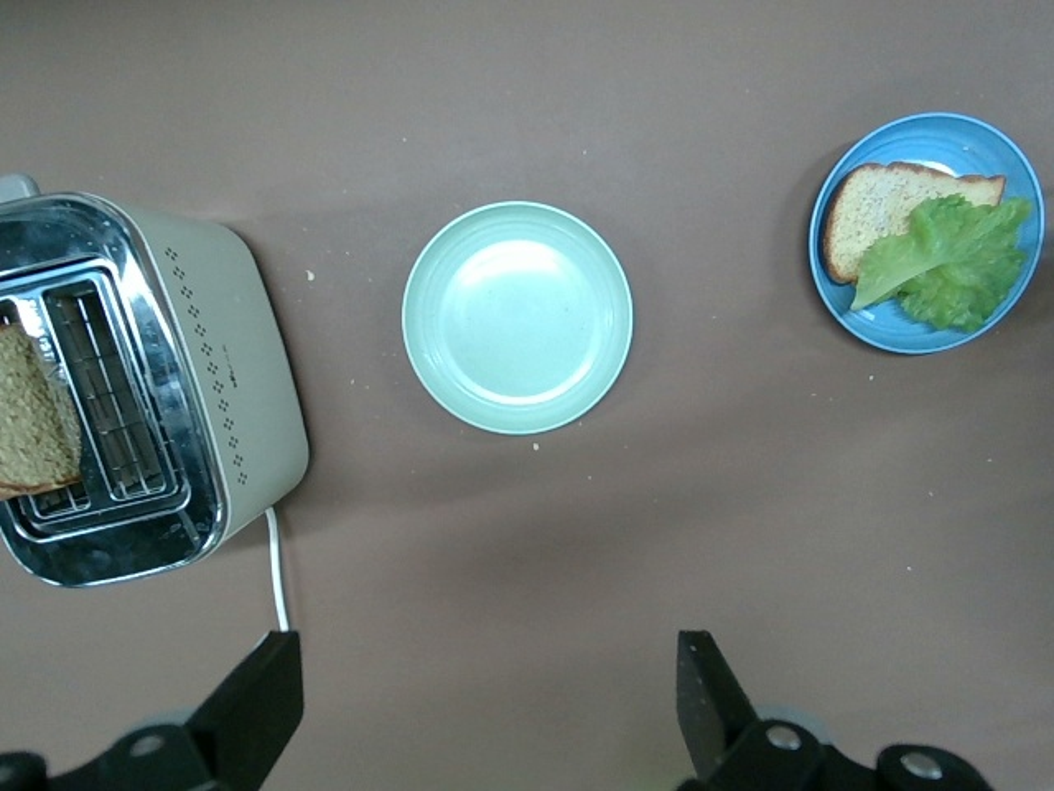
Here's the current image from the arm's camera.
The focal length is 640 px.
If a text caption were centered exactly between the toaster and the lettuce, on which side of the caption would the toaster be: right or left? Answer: left
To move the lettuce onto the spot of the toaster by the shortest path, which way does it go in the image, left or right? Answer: left
